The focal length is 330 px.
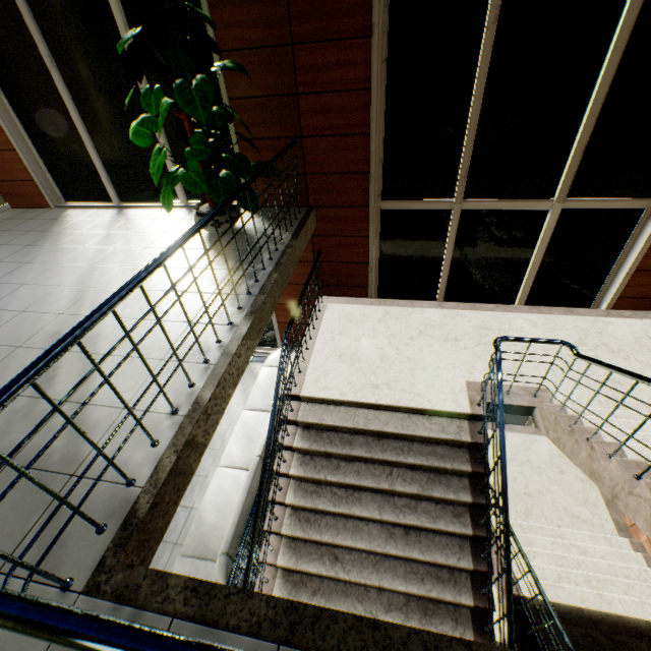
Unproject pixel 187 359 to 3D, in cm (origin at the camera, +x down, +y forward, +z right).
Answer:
(29, 276, -117)

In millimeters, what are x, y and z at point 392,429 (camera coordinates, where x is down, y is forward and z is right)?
(1363, 4254, 871)

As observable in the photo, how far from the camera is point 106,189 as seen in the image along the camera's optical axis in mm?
5953

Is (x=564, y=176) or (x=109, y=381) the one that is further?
(x=564, y=176)

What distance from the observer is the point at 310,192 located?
16.9ft

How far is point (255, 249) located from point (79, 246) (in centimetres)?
271

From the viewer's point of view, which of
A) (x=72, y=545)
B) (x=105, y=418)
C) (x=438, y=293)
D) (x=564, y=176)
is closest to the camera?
(x=72, y=545)

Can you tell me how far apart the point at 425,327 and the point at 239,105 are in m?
4.34

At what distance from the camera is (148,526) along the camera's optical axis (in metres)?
1.85

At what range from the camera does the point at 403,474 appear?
4.14 meters

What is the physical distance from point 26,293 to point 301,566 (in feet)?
15.0

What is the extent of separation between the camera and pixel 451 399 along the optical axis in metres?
4.34

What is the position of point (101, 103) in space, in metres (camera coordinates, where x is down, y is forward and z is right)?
(-3.42, 5.02, -3.46)

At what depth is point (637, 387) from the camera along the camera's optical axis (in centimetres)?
428

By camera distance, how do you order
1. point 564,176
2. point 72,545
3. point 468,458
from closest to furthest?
point 72,545 < point 468,458 < point 564,176

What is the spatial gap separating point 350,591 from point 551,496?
199 inches

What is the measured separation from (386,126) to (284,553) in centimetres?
578

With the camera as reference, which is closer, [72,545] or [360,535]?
[72,545]

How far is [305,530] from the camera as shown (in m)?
4.05

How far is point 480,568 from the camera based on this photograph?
3.64 meters

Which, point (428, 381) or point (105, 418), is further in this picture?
point (428, 381)

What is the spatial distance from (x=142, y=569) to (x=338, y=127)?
500 cm

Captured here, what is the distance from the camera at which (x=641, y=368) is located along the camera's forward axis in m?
4.50
